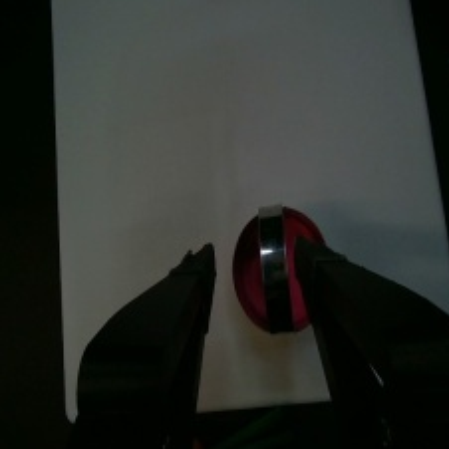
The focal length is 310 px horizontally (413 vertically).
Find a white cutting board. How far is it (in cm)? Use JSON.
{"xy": [191, 102], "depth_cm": 23.1}
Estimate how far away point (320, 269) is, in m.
0.111
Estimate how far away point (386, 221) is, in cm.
20.2
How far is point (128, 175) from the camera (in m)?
0.234
